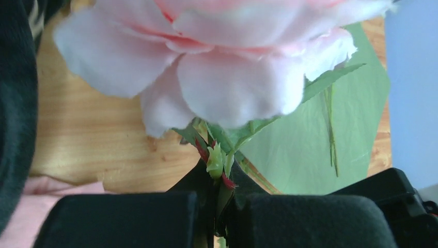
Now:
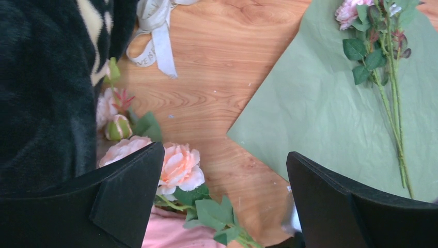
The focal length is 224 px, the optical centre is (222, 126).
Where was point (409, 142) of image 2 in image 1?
[339, 128]
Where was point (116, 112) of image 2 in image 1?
moved
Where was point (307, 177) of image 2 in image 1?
on the gripper
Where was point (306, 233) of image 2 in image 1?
on the gripper
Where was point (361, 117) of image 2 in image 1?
[306, 103]
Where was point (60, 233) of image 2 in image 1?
on the gripper
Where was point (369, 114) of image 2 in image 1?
[312, 101]
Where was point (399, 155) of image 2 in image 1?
[331, 138]
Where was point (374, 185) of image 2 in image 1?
[311, 164]
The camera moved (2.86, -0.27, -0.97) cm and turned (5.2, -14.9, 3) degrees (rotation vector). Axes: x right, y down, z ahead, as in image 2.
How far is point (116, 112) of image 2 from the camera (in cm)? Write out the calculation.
Match in image 1: it moved, so can't triangulate
Depth by eye ~ 29.7 cm
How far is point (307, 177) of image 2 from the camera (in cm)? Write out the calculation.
Match in image 1: it moves with the camera, so can't triangulate
Depth by eye ~ 11.5 cm
